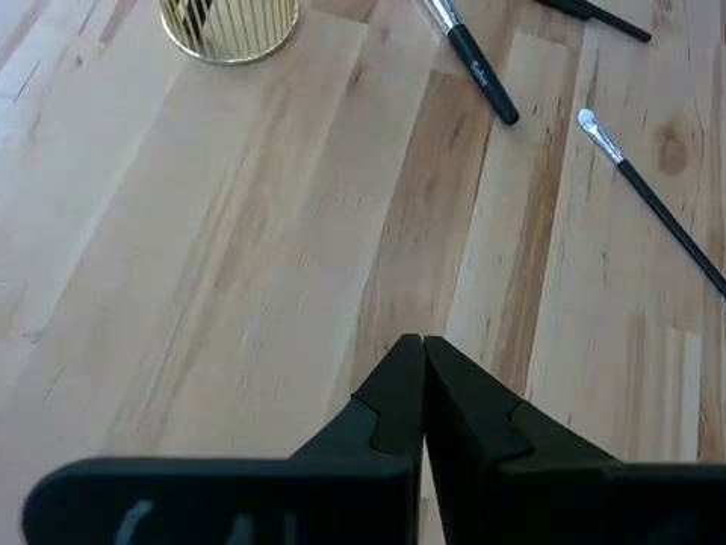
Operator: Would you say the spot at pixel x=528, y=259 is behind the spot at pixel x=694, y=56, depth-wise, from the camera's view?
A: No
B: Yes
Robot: A: No
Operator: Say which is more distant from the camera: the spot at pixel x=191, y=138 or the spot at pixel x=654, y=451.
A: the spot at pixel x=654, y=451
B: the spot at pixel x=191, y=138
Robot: B: the spot at pixel x=191, y=138
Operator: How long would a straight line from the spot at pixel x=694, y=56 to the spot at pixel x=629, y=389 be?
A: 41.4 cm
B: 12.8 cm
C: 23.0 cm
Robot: C: 23.0 cm
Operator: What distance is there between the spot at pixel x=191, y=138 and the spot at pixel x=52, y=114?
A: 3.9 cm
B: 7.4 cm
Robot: B: 7.4 cm
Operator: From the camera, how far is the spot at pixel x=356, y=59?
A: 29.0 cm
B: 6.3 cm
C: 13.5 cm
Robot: A: 29.0 cm
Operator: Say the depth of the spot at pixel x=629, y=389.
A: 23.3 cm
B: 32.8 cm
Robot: A: 23.3 cm
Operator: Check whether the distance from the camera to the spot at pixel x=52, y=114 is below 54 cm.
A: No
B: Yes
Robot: B: Yes
